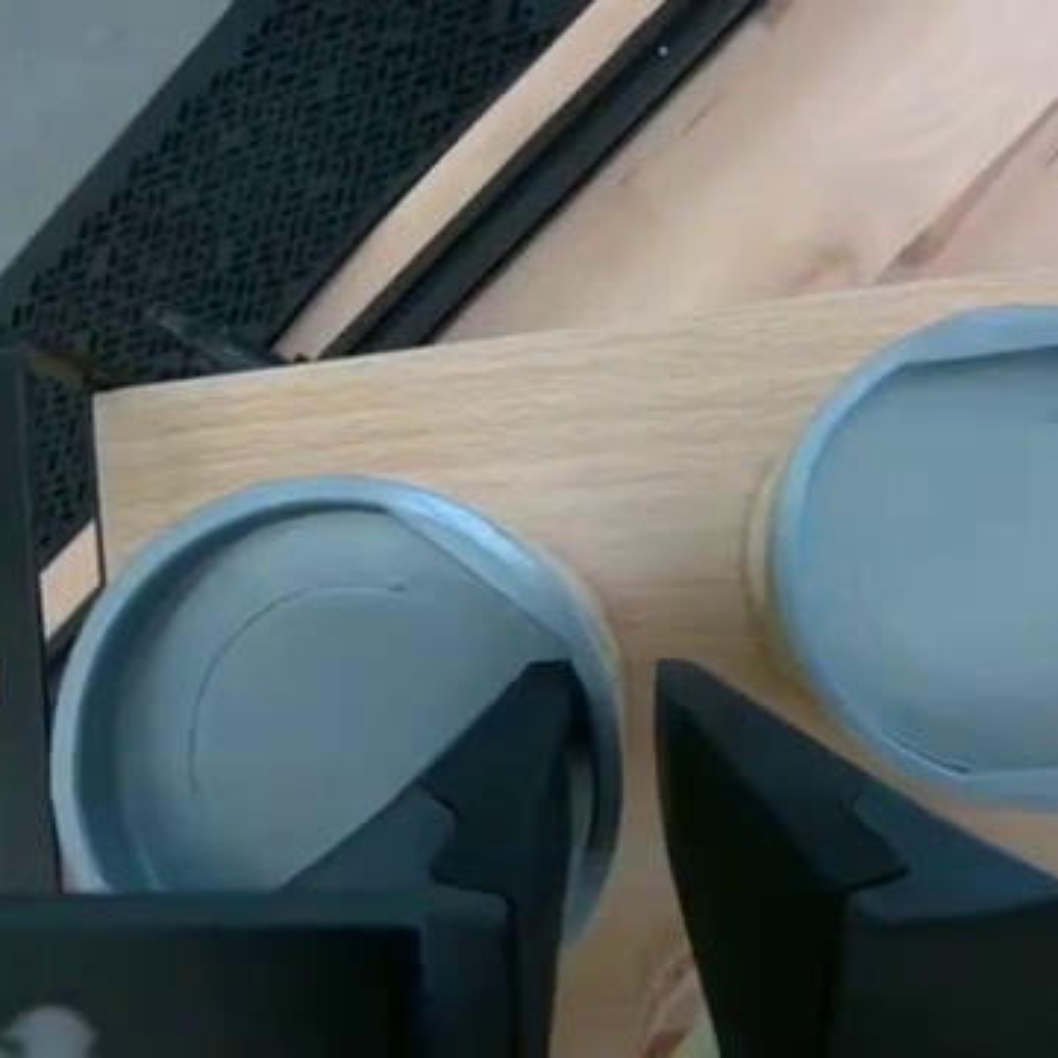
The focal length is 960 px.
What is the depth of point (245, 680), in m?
0.124
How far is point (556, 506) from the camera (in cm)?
18.9
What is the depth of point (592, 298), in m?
0.336
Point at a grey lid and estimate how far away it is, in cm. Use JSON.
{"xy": [1038, 533], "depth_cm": 12.2}
